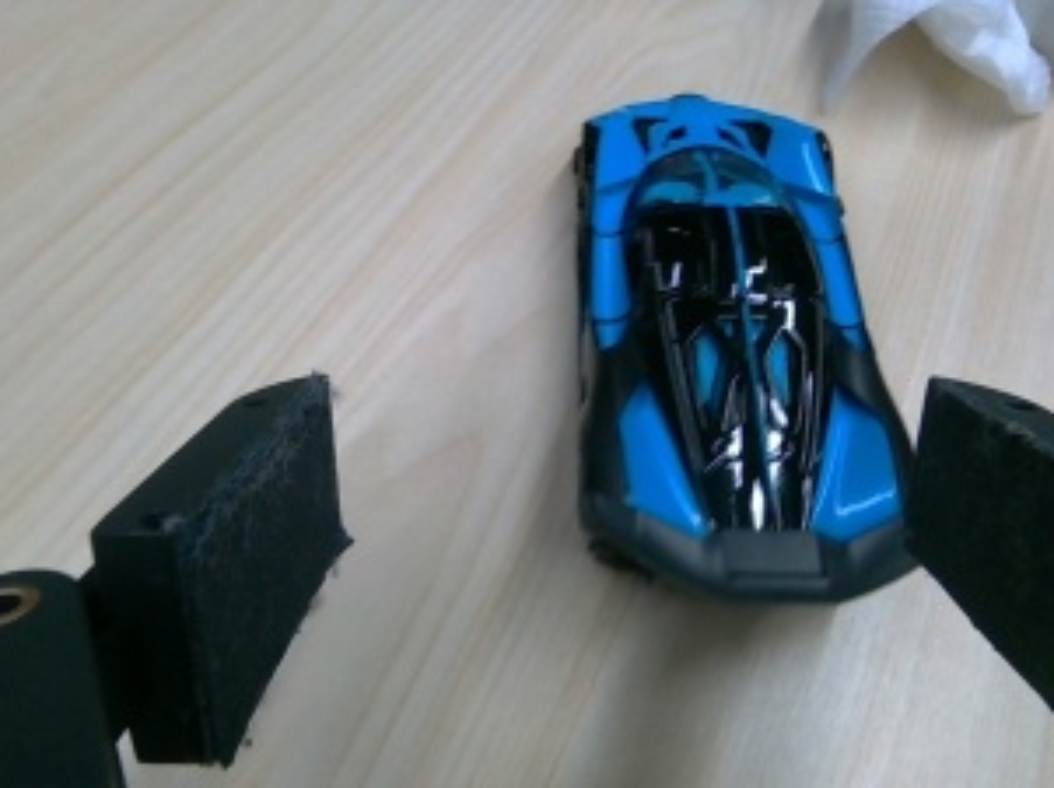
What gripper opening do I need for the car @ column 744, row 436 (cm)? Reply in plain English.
A grasp on the car @ column 744, row 436 requires a jaw opening of about 6.2 centimetres.
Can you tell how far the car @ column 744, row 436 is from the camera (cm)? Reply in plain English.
The camera is separated from the car @ column 744, row 436 by 14.6 centimetres.
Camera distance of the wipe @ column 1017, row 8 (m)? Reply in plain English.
In camera coordinates, the wipe @ column 1017, row 8 has a depth of 0.240 metres.
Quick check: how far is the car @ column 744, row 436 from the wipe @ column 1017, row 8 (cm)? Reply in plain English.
A straight line from the car @ column 744, row 436 to the wipe @ column 1017, row 8 would be 19.3 centimetres long.
